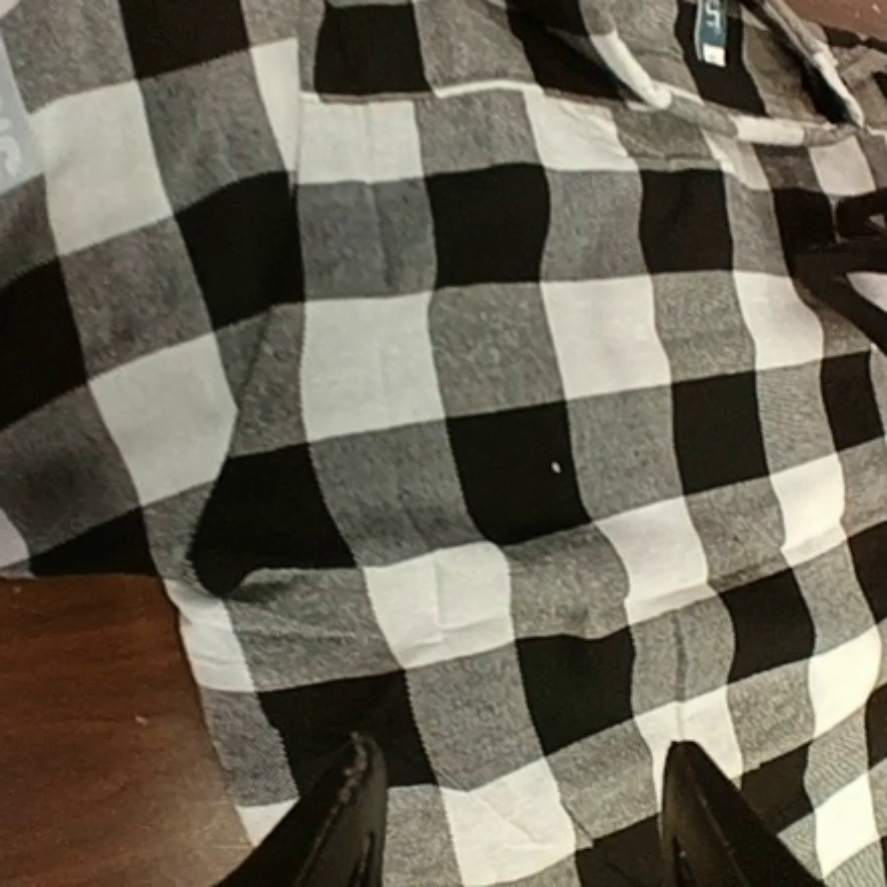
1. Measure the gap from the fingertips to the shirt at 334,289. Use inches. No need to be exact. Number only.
5
